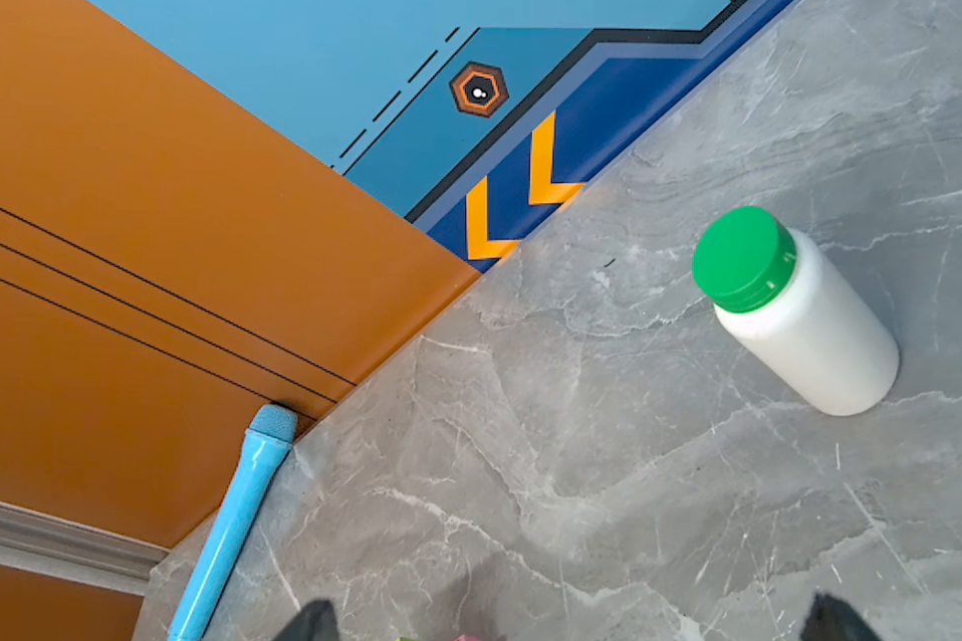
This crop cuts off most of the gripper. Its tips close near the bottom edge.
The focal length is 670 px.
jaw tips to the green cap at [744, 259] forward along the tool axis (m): 0.17
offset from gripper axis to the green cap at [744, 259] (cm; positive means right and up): [+7, -3]
